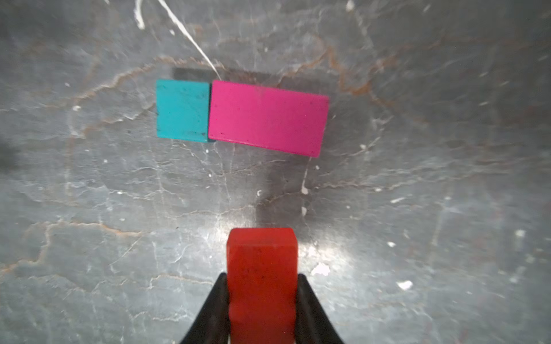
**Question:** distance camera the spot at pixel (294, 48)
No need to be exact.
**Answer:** 11 cm

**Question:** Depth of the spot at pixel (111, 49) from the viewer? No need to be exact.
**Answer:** 12 cm

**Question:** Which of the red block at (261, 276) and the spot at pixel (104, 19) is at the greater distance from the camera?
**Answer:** The spot at pixel (104, 19)

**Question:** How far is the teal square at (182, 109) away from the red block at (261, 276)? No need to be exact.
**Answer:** 9 cm

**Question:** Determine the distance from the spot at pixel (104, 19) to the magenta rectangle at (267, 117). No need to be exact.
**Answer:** 12 cm

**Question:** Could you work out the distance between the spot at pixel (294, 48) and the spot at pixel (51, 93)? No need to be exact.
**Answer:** 16 cm

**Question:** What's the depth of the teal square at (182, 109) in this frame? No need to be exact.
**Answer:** 11 cm

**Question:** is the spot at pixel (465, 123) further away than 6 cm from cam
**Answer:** Yep

